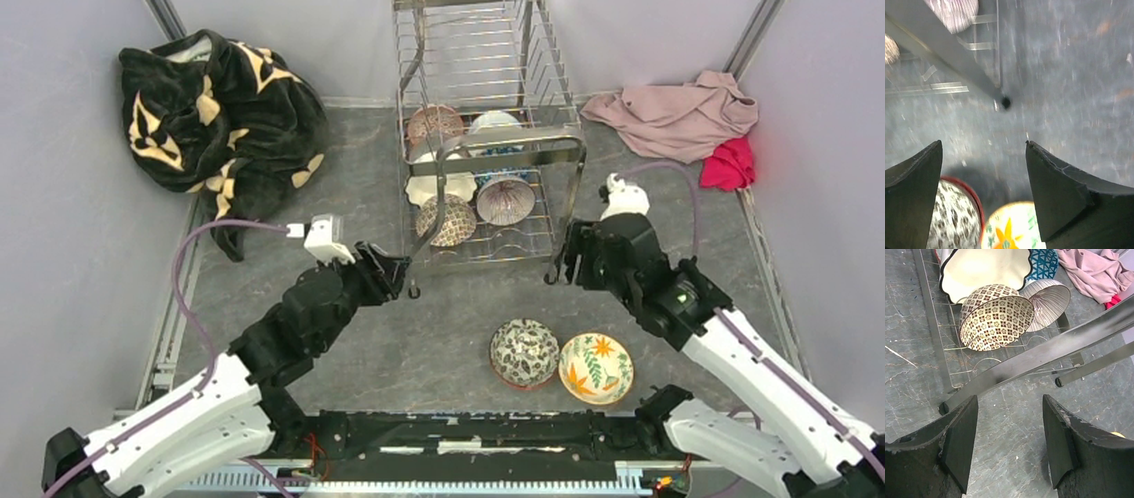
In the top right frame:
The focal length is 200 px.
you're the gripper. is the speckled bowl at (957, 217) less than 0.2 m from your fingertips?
yes
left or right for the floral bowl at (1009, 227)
right
